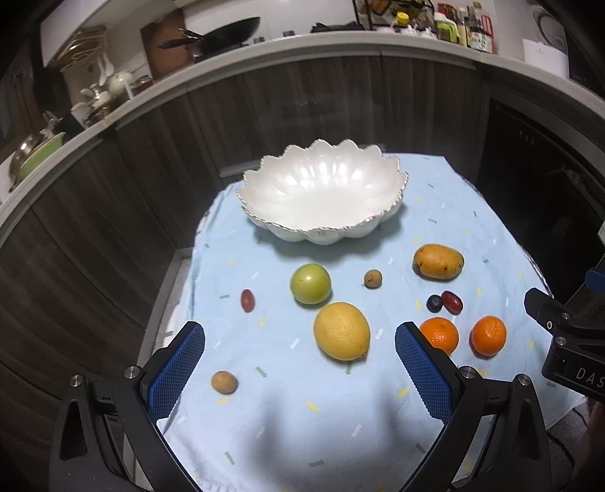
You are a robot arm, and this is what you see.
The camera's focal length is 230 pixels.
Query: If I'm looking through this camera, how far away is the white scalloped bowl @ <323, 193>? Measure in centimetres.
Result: Roughly 43.7cm
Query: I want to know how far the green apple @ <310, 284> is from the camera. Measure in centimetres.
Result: Roughly 25.9cm
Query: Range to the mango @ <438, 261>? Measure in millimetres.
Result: Roughly 253mm
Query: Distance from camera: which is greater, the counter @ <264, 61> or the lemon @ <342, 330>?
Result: The counter
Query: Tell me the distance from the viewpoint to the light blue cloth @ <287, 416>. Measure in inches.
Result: Roughly 7.7in
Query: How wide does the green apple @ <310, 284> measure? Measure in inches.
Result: Roughly 1.9in
